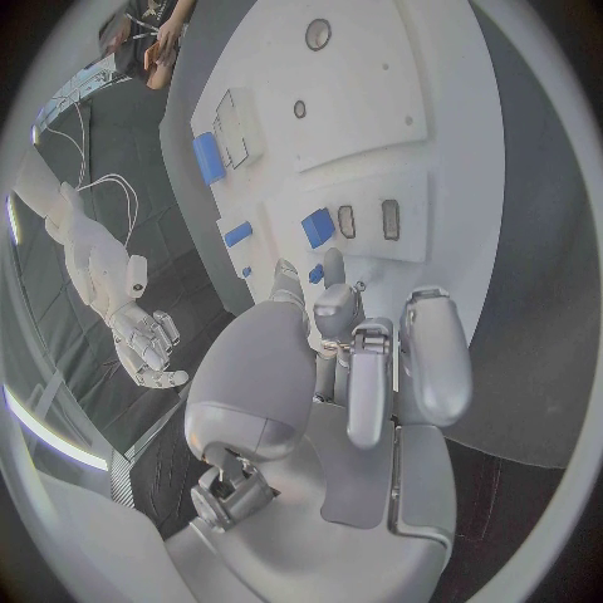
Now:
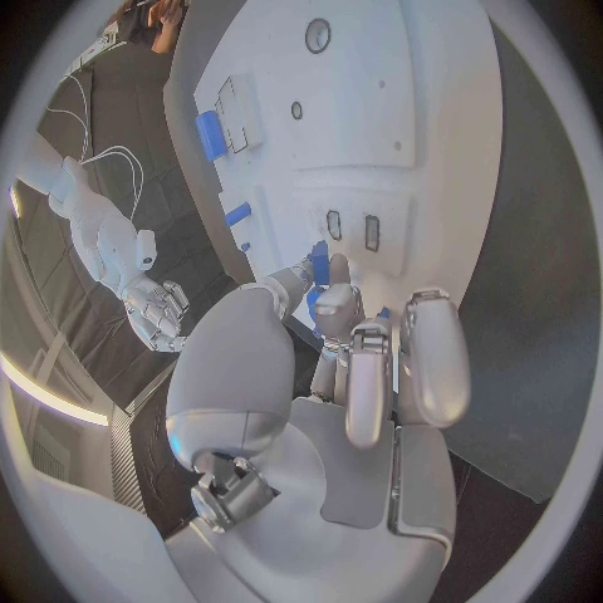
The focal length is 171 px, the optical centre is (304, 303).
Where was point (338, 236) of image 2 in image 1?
[352, 234]
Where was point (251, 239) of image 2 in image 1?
[253, 261]
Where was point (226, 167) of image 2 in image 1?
[224, 191]
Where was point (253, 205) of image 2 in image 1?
[254, 224]
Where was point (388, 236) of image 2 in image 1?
[409, 219]
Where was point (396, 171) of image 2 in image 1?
[408, 149]
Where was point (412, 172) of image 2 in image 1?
[425, 147]
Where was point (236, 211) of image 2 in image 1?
[236, 231]
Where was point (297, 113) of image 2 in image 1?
[300, 112]
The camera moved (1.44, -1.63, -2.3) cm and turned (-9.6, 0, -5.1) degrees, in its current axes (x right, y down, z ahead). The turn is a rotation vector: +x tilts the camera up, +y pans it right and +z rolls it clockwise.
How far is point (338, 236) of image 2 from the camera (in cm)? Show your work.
In image 1: (352, 234)
Lens distortion: too large to triangulate
Depth by eye ≈ 15.0 cm
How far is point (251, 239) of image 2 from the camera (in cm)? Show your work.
In image 1: (253, 261)
Lens distortion: too large to triangulate
Depth by eye ≈ 28.5 cm
